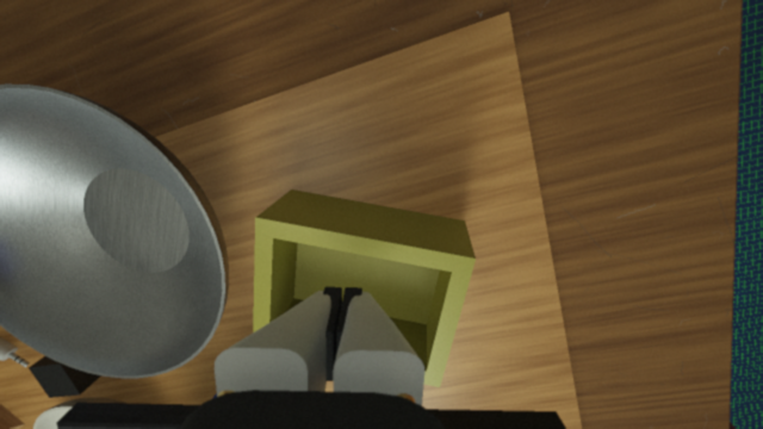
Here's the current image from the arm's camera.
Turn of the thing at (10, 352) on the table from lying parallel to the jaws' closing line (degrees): 37°
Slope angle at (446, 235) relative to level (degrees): 90°
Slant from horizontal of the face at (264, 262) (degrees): 0°
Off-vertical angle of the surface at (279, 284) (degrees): 0°
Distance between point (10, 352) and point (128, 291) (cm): 12.6 centimeters
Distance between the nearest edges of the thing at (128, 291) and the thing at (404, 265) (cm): 1.4 centimeters
